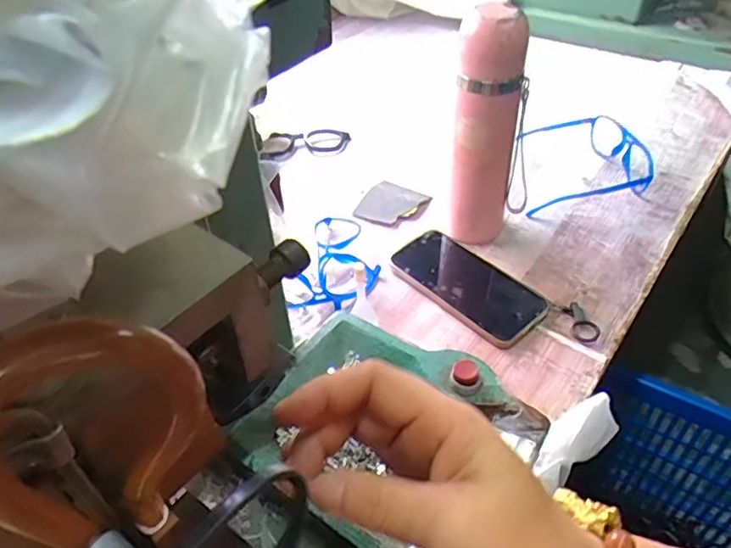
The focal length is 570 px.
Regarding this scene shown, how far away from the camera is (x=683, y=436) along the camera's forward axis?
923 millimetres

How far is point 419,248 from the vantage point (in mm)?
627

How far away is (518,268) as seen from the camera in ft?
1.997

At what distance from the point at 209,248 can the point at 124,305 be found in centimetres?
2.8

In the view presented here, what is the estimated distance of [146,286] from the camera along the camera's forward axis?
5.90 inches

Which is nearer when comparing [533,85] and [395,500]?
[395,500]

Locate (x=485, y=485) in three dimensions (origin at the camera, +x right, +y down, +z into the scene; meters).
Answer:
(0.046, 0.080, 0.217)

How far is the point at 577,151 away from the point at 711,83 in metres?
0.299

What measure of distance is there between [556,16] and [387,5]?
32.2cm

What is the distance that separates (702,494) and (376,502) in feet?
3.287

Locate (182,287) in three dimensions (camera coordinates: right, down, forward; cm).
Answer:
(-4.8, 0.3, 15.0)

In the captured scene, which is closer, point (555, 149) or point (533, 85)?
point (555, 149)

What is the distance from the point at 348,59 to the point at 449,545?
118.1 centimetres

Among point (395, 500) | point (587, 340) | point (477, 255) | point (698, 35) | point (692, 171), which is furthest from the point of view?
point (698, 35)

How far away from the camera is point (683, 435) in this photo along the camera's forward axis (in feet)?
3.024

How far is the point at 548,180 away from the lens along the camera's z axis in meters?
0.771

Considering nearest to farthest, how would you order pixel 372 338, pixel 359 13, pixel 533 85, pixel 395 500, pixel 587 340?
pixel 395 500, pixel 372 338, pixel 587 340, pixel 359 13, pixel 533 85

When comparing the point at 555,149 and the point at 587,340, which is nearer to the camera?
the point at 587,340

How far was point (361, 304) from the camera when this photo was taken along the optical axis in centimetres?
51.2

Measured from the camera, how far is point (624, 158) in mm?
697

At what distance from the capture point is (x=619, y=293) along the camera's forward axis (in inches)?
22.78

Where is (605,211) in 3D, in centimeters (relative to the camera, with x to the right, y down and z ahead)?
(28.4, -7.4, 67.8)

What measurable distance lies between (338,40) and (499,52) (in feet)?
2.660
